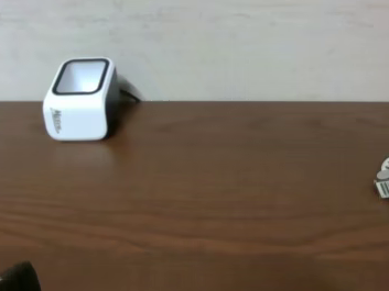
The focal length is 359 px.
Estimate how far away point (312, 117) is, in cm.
54.4
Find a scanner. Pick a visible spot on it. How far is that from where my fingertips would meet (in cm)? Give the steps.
Where the fingertips would meet: at (211, 286), depth ≈ 9.5 cm
Scanner: at (80, 99), depth ≈ 47.5 cm
Forward = object depth - fingertip depth = 47.5 - 9.5 = 38.0 cm
Right of the fingertips ≈ -17.4 cm
Down from the fingertips ≈ -11.0 cm
Straight-line distance = sqrt(forward^2 + right^2 + down^2) = sqrt(38.0^2 + (-17.4)^2 + (-11.0)^2) = 43.2 cm
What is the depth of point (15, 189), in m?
0.41
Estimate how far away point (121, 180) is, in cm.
42.2
